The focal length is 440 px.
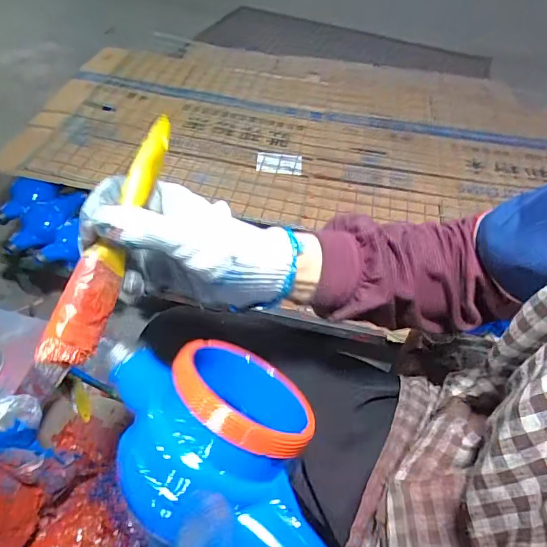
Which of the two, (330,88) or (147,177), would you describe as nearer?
(147,177)

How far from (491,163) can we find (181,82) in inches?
32.78

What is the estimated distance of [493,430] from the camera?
29.1cm

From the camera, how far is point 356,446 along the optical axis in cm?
42.9

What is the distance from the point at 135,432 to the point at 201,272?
0.111 metres

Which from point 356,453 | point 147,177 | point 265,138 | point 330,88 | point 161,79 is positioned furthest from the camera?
point 330,88

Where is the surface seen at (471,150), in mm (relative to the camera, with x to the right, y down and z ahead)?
(478, -297, 1075)

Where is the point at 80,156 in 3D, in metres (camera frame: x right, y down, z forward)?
(-0.418, -0.253, 0.945)

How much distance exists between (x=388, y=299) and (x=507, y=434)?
125mm

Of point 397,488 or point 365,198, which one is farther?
point 365,198

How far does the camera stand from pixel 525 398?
26.0cm

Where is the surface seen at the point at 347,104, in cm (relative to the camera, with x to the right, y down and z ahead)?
(20.8, -47.4, 124.8)

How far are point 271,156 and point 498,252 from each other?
0.762 meters

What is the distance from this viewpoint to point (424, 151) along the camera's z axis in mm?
1077

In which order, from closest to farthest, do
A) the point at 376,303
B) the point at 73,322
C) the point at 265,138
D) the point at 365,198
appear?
the point at 73,322 < the point at 376,303 < the point at 365,198 < the point at 265,138

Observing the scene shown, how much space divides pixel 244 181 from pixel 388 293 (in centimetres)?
67.3

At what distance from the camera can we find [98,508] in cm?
66.2

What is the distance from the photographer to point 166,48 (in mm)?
1395

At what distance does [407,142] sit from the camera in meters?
1.101

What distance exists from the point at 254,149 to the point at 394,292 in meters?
0.772

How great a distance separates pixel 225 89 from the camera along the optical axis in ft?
3.970

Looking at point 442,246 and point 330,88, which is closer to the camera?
point 442,246

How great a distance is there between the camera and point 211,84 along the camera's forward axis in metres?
1.202
